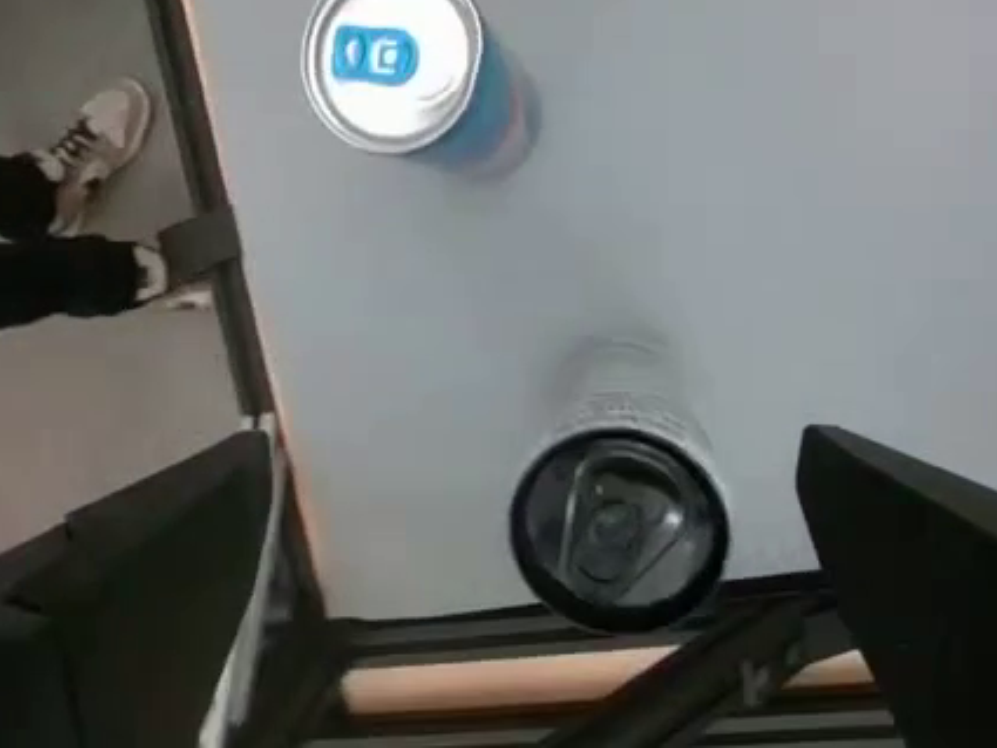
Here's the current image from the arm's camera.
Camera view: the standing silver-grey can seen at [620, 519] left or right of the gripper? Right
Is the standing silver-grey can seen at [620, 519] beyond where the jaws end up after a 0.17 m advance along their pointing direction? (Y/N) N
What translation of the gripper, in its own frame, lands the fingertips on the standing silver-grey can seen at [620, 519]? Right 0.035 m, then down 0.059 m, then forward 0.071 m
